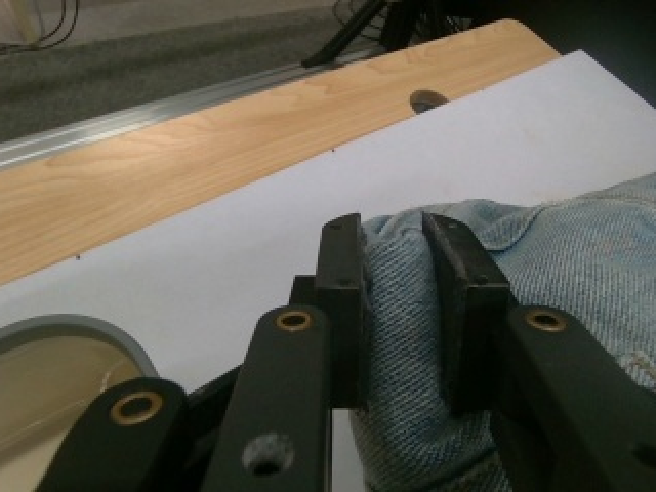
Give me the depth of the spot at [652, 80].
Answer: 550 millimeters.
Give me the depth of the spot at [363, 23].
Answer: 1464 millimeters.
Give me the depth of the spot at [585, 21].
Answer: 609 millimeters.
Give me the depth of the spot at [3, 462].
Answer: 211 millimeters.
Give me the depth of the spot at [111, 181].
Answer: 337 millimeters.
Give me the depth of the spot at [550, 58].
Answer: 553 millimeters.
